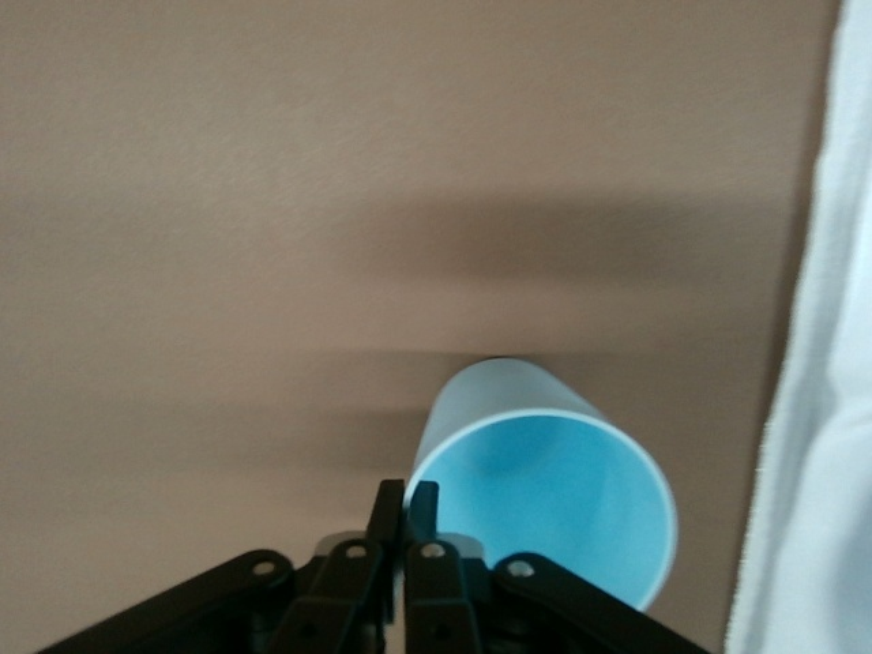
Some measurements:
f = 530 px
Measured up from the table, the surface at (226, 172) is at zero centimetres.
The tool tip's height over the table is six centimetres.
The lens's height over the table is twenty centimetres.
